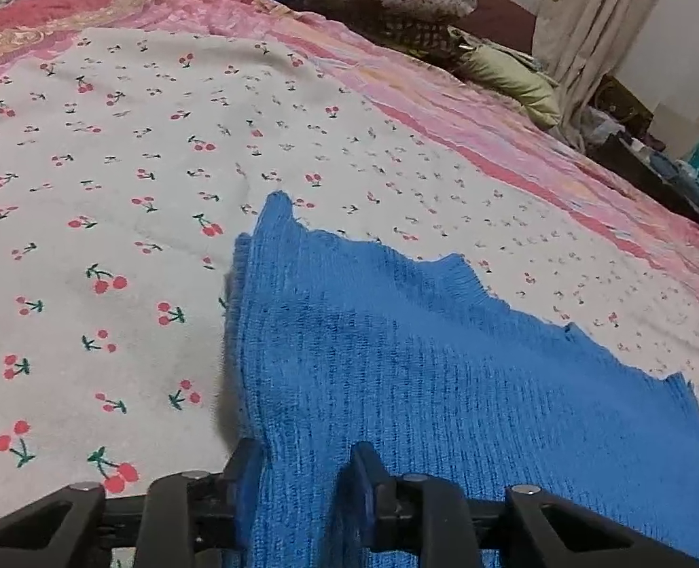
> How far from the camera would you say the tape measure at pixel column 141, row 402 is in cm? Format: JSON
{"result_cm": null}
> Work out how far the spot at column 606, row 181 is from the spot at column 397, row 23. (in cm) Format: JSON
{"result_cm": 93.4}
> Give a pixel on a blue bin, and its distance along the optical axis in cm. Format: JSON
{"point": null, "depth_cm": null}
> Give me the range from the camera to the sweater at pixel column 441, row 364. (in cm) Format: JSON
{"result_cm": 20.7}
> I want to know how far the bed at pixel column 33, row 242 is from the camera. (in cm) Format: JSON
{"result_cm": 19.9}
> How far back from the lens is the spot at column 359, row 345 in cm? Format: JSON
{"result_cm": 19.4}
